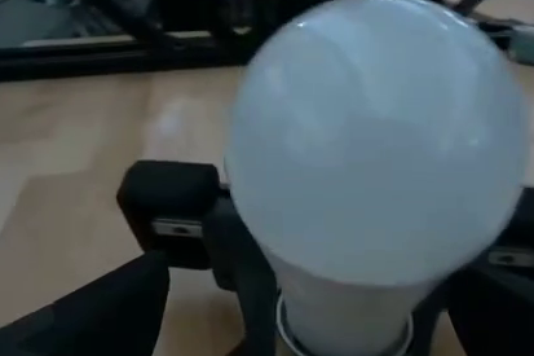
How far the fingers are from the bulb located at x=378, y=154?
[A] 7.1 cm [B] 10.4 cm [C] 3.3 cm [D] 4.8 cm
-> [D]
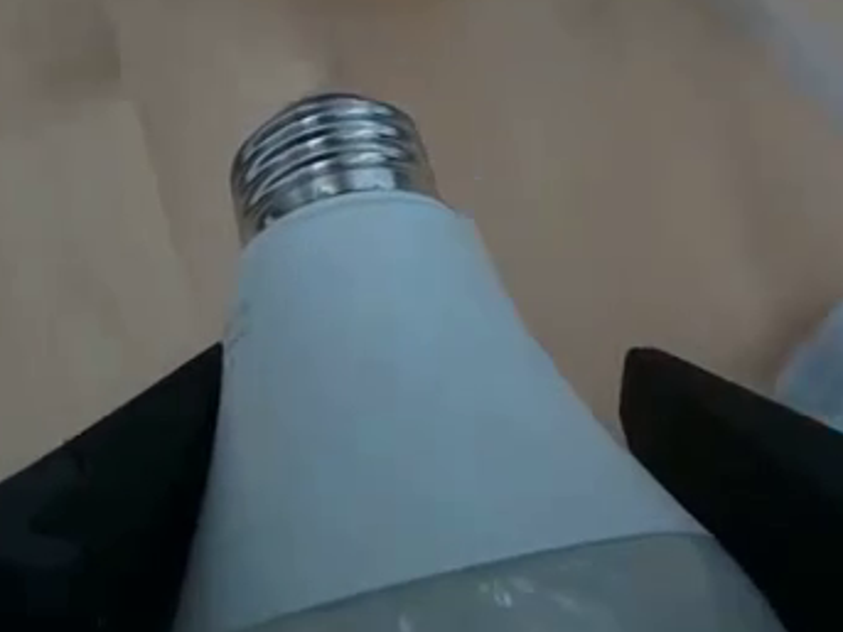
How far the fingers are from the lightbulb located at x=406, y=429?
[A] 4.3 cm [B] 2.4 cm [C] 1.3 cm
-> [A]
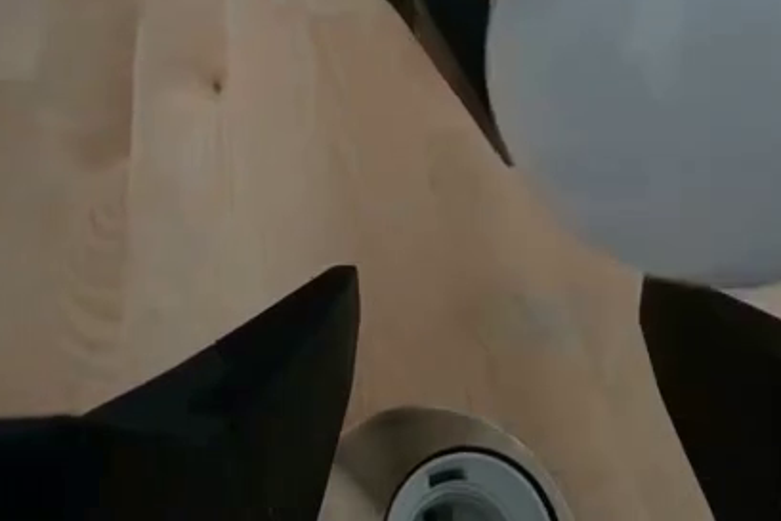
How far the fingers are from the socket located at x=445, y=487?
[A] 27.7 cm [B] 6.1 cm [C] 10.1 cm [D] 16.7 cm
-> [B]
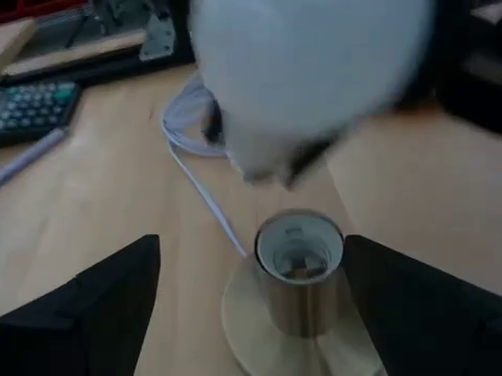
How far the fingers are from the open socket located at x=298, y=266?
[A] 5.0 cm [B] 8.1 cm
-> [A]
